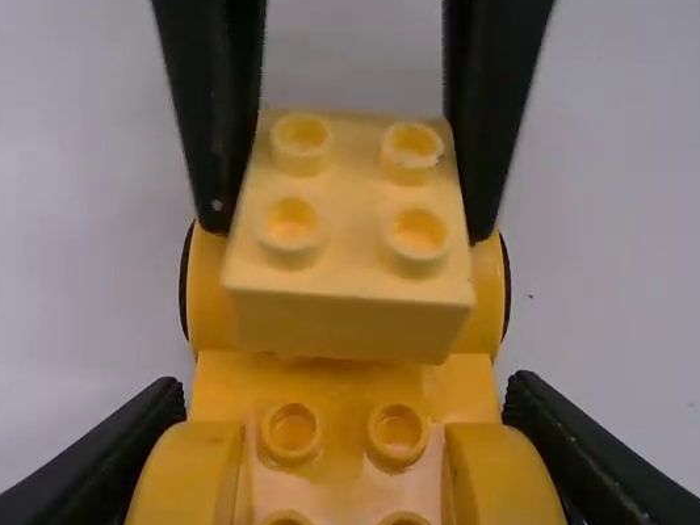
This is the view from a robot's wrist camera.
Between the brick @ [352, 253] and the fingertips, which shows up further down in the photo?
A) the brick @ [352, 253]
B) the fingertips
B) the fingertips
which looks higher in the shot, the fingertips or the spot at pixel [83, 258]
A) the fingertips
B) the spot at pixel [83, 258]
B) the spot at pixel [83, 258]
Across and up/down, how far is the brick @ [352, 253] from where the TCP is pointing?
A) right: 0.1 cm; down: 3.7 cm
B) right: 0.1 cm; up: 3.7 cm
B) right: 0.1 cm; up: 3.7 cm
